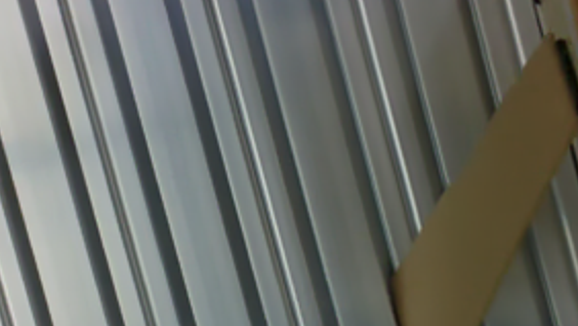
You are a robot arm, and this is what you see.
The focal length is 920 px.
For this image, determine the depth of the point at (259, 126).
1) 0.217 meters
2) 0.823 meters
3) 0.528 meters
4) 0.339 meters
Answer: 3
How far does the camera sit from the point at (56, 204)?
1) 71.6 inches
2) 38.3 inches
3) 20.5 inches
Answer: 3
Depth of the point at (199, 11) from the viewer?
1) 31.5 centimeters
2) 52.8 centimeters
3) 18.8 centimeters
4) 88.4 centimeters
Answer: 2
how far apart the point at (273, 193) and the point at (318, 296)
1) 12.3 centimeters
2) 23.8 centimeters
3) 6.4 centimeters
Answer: 3
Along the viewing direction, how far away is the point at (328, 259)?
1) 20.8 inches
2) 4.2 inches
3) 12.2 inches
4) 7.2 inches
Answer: 1
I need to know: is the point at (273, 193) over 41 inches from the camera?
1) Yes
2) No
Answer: 2
